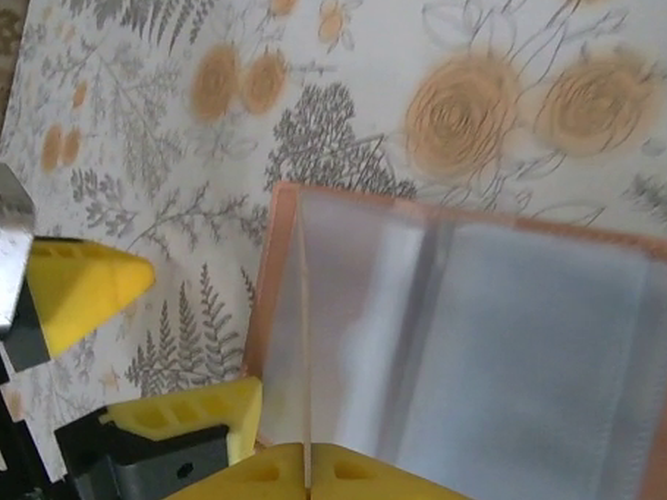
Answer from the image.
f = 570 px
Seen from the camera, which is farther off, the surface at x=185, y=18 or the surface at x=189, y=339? the surface at x=185, y=18
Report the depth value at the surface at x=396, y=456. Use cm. about 18.2 cm
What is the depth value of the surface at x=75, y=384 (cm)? about 35.0 cm
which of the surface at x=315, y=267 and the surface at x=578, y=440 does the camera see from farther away the surface at x=315, y=267
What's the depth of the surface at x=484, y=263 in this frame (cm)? about 17.2 cm
